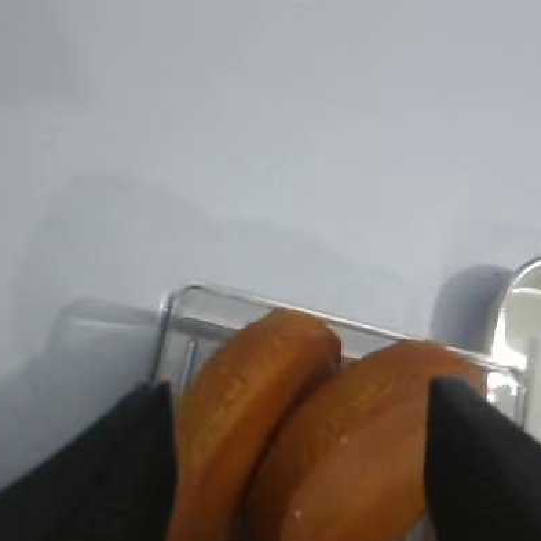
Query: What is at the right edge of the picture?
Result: It is a round, pale container with a shiny rim, only partly in view.
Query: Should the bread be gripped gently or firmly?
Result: Gently
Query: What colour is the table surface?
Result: The surface is white.
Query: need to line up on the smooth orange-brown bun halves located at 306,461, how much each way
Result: 0.3 cm right, then 4.5 cm down
